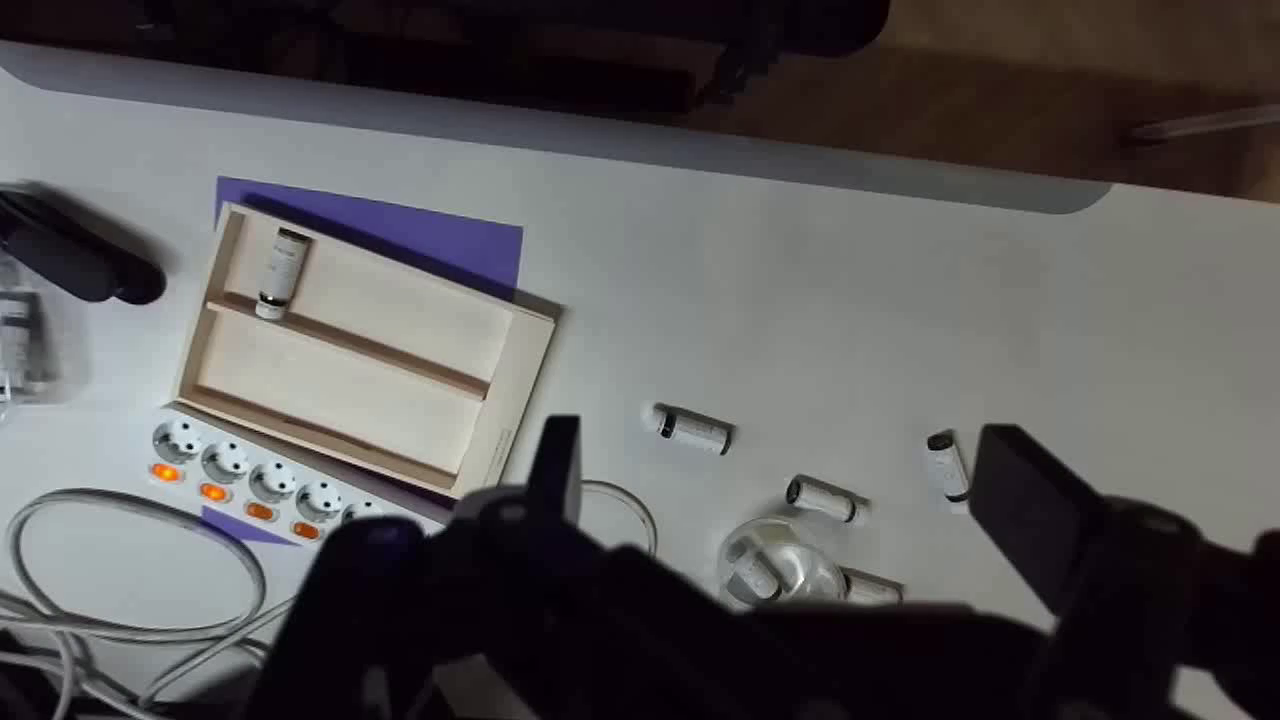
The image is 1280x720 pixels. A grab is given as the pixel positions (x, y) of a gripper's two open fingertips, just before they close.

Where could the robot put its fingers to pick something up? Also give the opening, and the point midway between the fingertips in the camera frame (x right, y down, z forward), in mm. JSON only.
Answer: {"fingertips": [[683, 449], [698, 406]], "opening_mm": 44, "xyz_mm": [45, 60, 690]}

